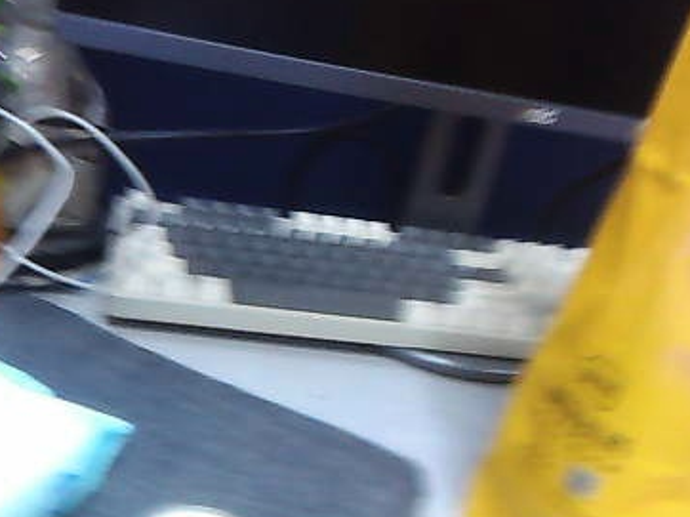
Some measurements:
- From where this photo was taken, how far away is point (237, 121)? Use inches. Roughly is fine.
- about 27 in
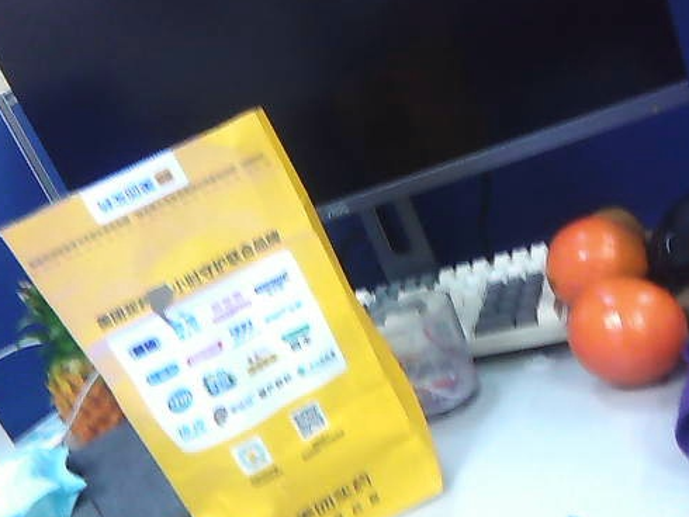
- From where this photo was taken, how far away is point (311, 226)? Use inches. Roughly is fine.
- about 15 in
